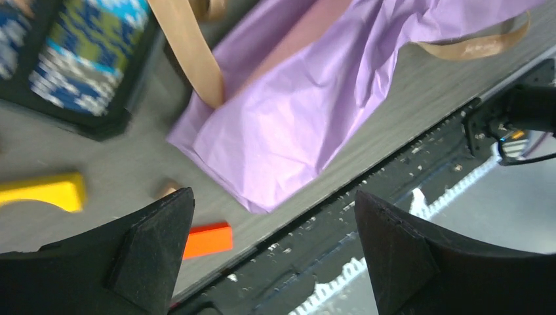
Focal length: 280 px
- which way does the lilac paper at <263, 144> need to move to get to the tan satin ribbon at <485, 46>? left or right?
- right
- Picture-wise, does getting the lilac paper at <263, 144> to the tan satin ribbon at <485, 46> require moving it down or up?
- up
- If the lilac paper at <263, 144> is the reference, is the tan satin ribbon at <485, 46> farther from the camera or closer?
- farther
